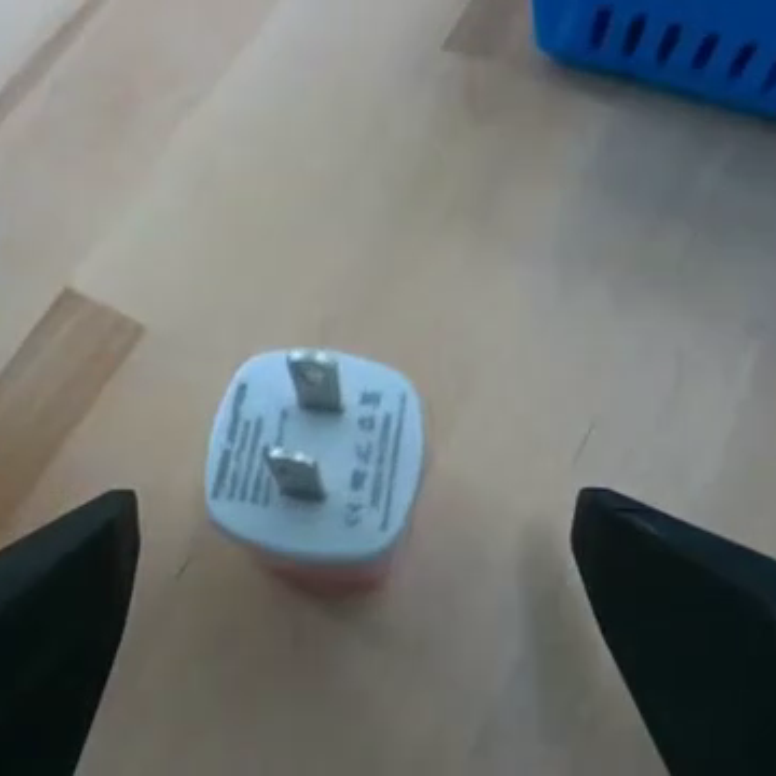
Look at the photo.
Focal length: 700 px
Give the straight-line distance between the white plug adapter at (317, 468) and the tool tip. 1.8 cm.
